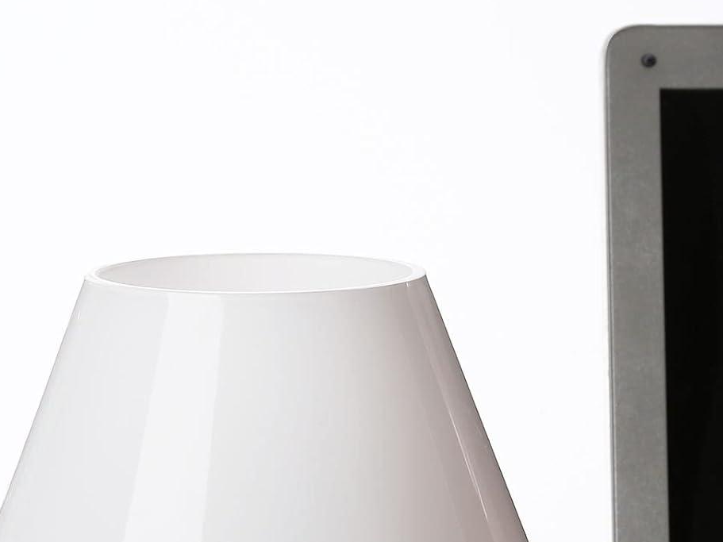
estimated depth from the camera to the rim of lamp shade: 24.9 inches
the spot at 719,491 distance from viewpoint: 31.4 inches
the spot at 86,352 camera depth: 22.6 inches
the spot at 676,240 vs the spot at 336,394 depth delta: 9.6 inches
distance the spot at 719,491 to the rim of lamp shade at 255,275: 9.4 inches
